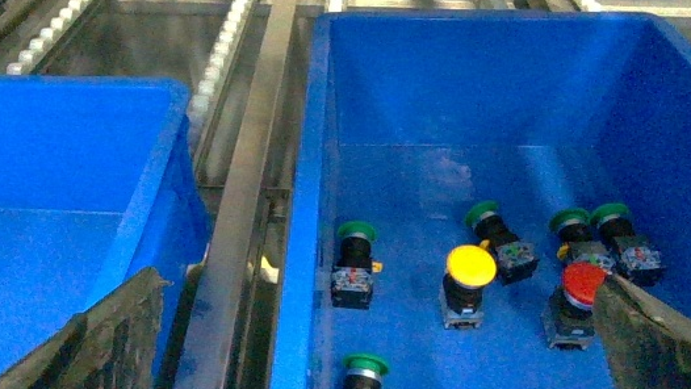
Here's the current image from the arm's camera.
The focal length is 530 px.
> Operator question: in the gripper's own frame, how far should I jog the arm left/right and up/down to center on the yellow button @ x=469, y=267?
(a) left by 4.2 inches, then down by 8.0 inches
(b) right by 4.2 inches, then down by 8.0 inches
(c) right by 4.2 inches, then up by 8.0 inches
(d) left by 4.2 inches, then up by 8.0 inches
b
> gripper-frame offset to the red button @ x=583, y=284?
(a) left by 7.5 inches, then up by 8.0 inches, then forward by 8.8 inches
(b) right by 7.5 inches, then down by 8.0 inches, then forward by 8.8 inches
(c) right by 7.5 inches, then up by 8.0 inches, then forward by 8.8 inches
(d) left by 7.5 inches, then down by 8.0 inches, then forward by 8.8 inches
b
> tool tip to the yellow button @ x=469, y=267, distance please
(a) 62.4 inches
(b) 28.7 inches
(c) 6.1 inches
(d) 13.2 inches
d
